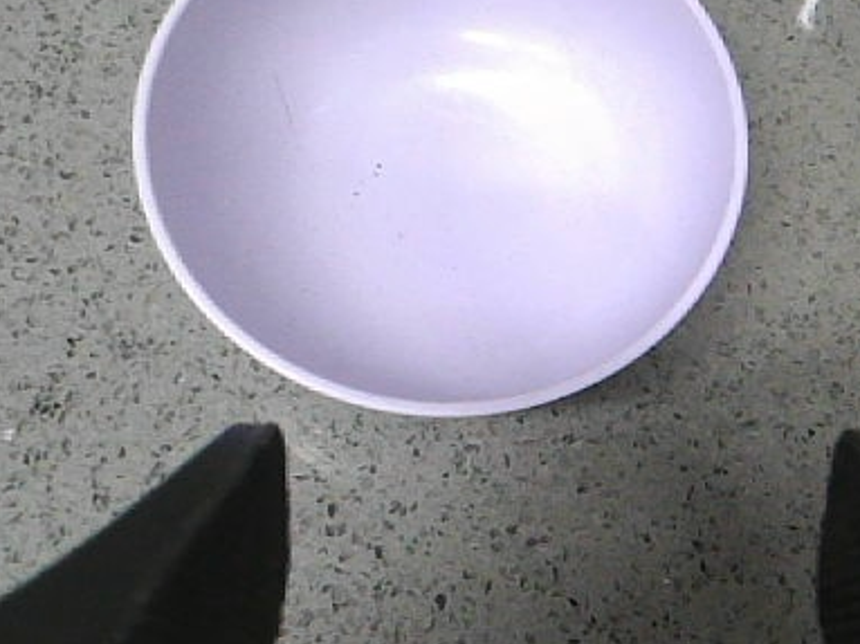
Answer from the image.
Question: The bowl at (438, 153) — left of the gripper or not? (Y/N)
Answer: Y.

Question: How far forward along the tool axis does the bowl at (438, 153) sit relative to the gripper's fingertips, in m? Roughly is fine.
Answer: 0.18 m.

